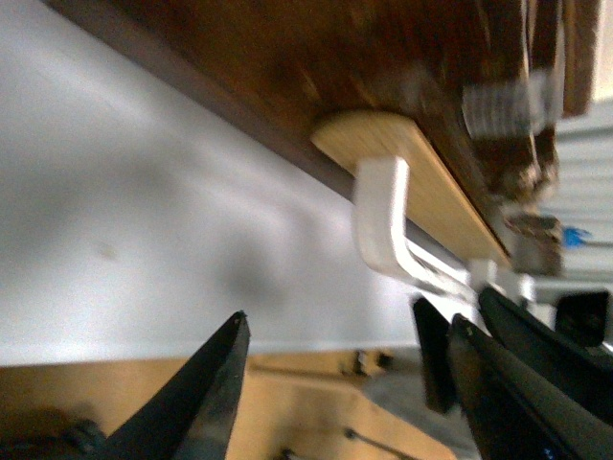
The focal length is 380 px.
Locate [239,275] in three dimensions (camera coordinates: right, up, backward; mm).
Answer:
(-46, -28, -264)

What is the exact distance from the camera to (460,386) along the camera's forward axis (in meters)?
0.091

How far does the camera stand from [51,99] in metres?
0.175

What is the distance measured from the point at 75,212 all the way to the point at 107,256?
0.086 feet

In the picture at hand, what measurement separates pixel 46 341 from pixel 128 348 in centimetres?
3.9

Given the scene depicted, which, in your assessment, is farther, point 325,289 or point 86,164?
point 325,289

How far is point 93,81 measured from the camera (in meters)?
0.191

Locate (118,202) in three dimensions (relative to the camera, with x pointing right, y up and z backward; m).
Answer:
(-0.097, 0.017, -0.197)

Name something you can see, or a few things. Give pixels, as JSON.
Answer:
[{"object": "handle", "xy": [383, 219]}]

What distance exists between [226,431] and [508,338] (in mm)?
159

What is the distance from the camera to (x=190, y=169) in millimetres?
236

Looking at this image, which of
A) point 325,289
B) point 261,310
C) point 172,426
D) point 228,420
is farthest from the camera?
point 325,289

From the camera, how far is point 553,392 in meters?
0.070

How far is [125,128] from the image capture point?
203mm

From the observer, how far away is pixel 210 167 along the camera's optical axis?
0.250 m

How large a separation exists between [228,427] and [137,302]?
0.444ft

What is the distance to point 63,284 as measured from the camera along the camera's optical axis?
0.175 m

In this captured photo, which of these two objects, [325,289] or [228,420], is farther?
[325,289]
